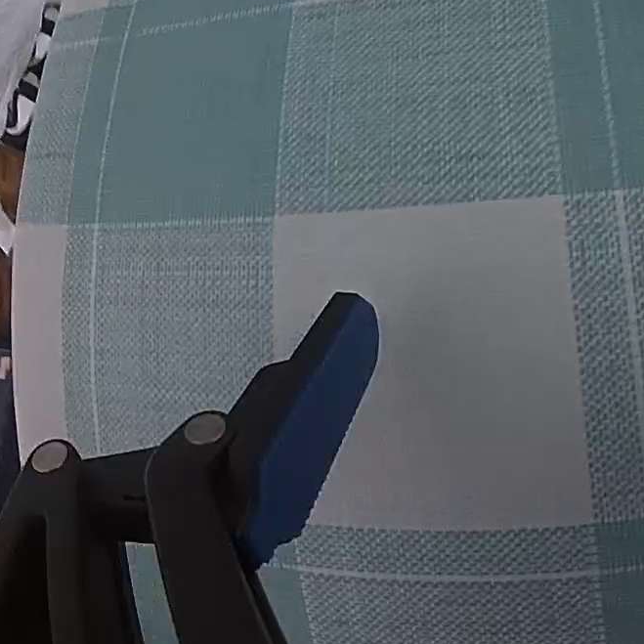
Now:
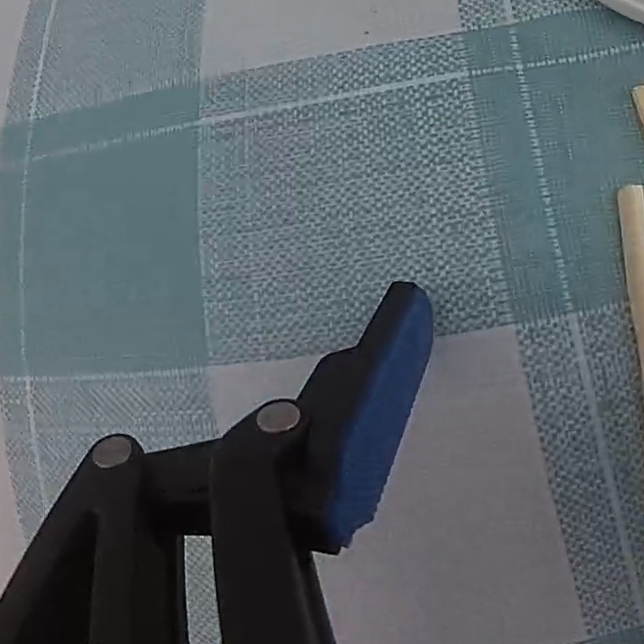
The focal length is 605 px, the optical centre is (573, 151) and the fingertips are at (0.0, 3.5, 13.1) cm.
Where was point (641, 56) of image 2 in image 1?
out of view
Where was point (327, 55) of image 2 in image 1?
out of view
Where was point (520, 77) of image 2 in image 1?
out of view
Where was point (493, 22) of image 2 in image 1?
out of view
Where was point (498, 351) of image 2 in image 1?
[545, 219]
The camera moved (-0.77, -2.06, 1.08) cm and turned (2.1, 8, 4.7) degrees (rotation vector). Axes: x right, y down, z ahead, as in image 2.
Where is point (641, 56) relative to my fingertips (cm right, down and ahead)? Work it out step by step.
Same point in image 1: out of view, so can't triangulate
Estimated depth ≈ 14.7 cm
Right of the camera = (x - centre x) × depth / focal length = (641 - 573) × 14.7 / 605 = 1.7 cm
Down from the camera = (y - centre y) × depth / focal length = (56 - 151) × 14.7 / 605 = -2.3 cm
Offset = (right, down, depth) - fingertips = (1.7, -2.3, 14.7) - (0.0, 3.5, 13.1) = (1.7, -5.8, 1.6) cm
Is that point where the fingertips would close? no
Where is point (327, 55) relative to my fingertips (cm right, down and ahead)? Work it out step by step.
Same point in image 1: out of view, so can't triangulate
Estimated depth ≈ 13.8 cm
Right of the camera ≈ -6.0 cm
Down from the camera ≈ -2.4 cm
Offset = (right, down, depth) - fingertips = (-6.0, -2.4, 13.8) - (0.0, 3.5, 13.1) = (-6.0, -5.9, 0.7) cm
Is that point where the fingertips would close? no
